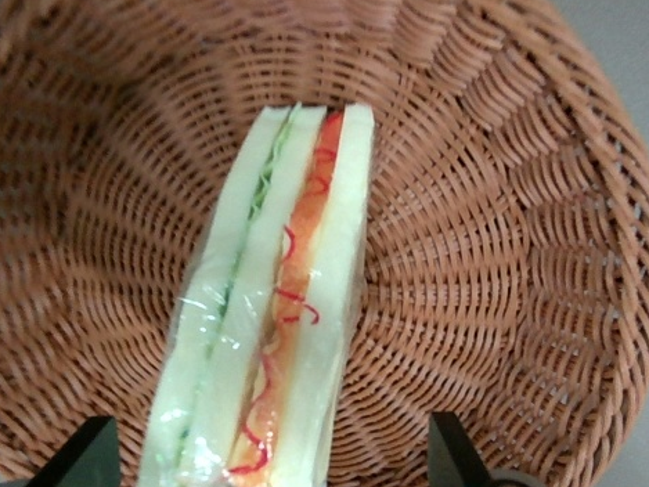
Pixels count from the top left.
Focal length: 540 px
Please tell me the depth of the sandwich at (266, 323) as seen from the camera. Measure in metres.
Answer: 0.164 metres
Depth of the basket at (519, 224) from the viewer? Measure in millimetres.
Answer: 229 millimetres
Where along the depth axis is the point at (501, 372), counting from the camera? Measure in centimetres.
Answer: 24.5 centimetres
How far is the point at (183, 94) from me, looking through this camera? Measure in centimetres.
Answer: 22.9 centimetres
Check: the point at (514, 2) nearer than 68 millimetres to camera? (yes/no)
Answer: no
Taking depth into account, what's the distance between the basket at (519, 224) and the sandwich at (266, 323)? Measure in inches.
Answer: 4.9 inches
